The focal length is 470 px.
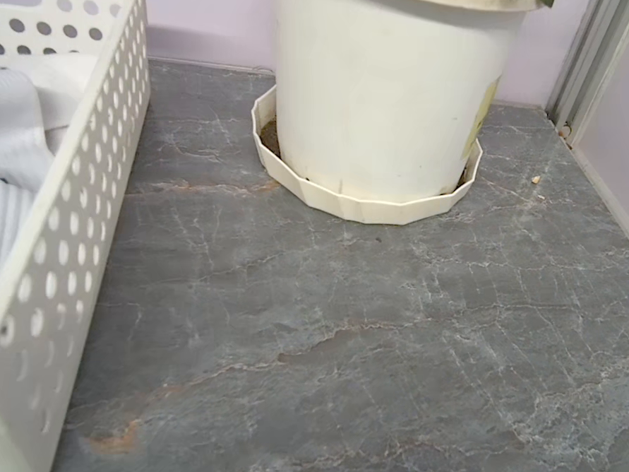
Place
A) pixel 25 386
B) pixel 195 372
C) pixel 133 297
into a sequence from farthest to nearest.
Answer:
pixel 133 297, pixel 195 372, pixel 25 386

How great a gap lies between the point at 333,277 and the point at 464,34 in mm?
136

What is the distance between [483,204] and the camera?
33.0 centimetres

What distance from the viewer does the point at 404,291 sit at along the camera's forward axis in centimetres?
26.4

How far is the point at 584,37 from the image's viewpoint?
431mm

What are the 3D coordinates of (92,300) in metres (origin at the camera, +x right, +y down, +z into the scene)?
(-0.094, 0.027, 0.230)

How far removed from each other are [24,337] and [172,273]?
101mm

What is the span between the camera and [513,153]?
1.290 ft

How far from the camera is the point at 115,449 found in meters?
0.197

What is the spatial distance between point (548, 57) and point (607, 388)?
335 millimetres

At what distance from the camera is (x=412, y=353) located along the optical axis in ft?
0.774

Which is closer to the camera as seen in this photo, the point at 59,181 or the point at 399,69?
the point at 59,181

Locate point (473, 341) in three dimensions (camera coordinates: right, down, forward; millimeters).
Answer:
(87, 53, 243)

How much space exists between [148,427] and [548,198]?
0.305 metres

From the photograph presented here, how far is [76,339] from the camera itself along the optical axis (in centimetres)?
21.0

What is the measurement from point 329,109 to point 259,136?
0.092 m

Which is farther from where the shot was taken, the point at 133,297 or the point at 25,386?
the point at 133,297

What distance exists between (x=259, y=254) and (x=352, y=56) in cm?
11.1

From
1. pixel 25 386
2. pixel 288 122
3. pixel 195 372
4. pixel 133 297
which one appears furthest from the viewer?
pixel 288 122

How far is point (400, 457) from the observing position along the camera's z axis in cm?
19.9

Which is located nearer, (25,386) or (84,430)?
(25,386)

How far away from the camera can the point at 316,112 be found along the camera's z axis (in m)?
0.272

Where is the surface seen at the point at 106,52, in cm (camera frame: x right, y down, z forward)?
(-9.3, -7.9, 24.4)
